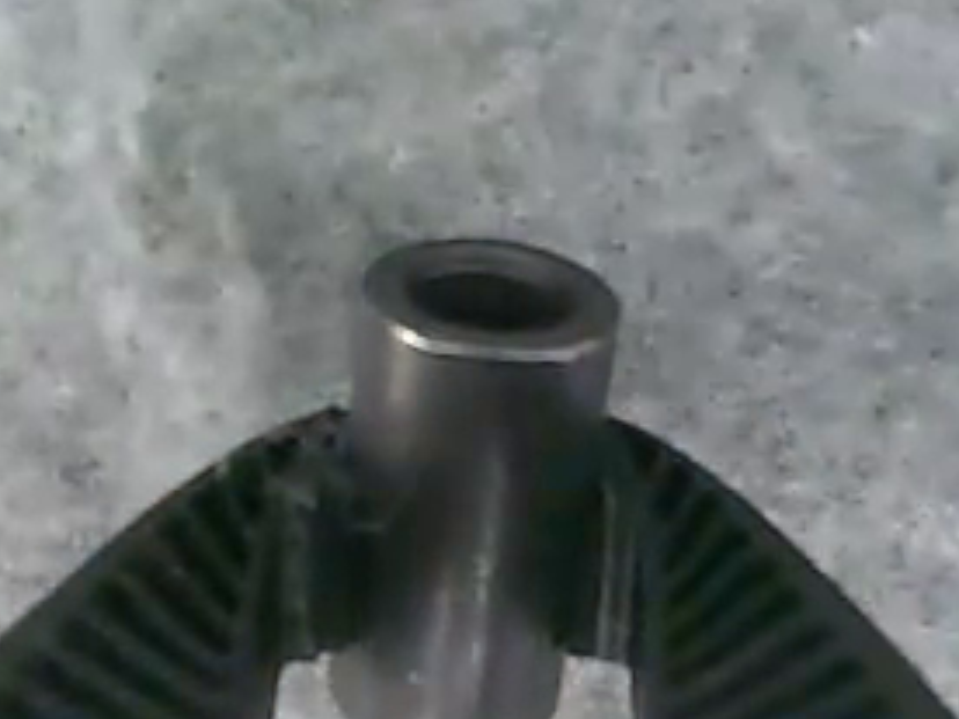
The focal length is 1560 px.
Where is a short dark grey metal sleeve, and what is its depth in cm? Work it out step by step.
Location: (477, 335)
Edge pixels: (362, 490), (583, 512)
Apparent size = √((583 − 362)² + (512 − 490)²) = 222 px
Physical size ≈ 1.6 cm
Depth = focal length × physical size ÷ apparent size = 1560 × 1.6 ÷ 222 = 11.2 cm
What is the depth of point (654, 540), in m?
0.11
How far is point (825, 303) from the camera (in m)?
0.13
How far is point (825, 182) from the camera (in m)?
0.13
